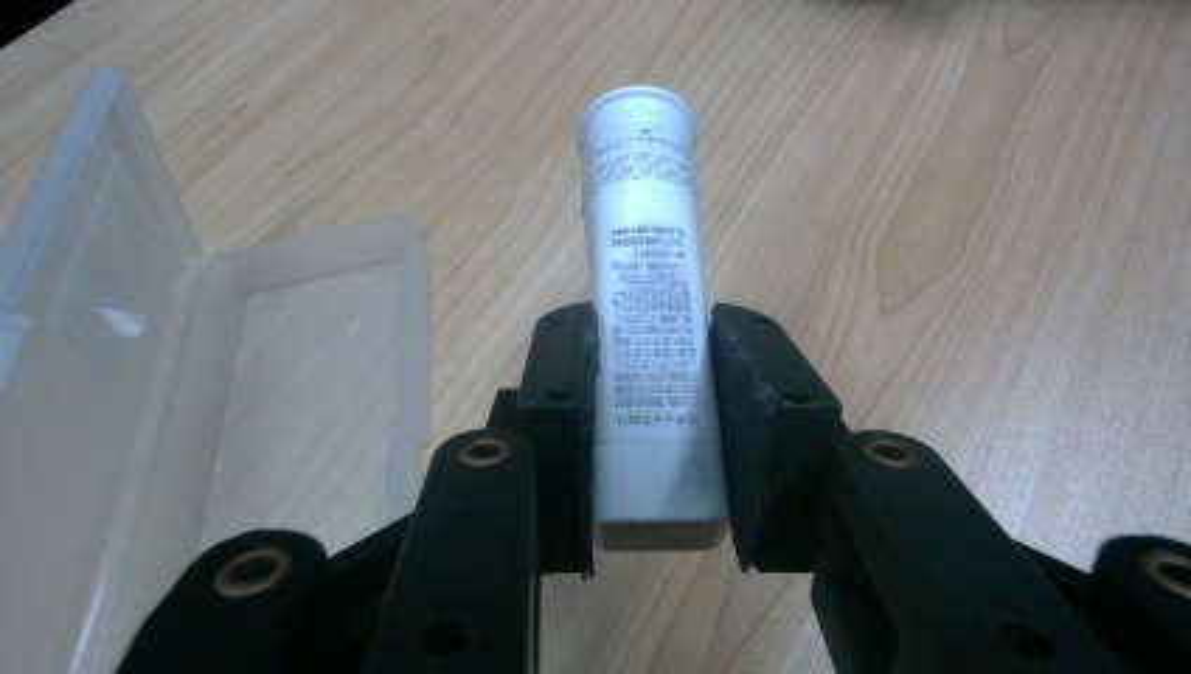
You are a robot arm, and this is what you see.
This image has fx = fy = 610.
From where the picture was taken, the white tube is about 10.5 centimetres away.
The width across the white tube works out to 1.9 centimetres.
